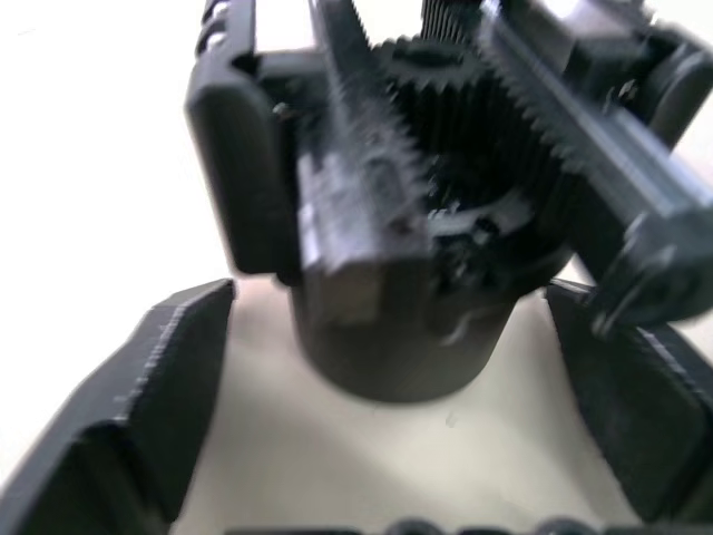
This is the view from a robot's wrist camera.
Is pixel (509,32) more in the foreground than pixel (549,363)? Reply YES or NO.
YES.
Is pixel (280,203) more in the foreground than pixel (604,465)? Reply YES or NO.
YES.
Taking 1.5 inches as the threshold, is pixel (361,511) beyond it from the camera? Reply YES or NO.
YES.
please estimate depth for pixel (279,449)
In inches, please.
3.5 inches.
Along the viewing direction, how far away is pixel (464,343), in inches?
3.3 inches.
